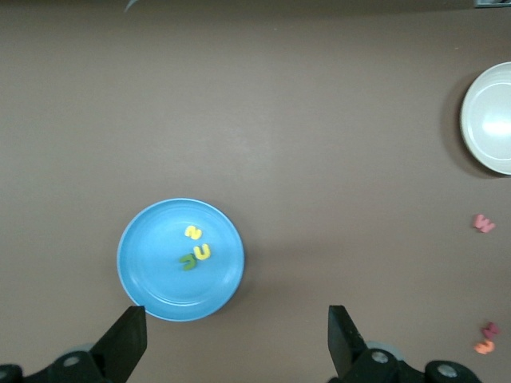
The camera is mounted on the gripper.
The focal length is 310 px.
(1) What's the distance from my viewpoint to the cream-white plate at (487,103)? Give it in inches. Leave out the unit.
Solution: 22
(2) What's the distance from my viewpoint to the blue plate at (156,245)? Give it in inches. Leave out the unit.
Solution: 20
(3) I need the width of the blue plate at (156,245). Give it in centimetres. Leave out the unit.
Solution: 20
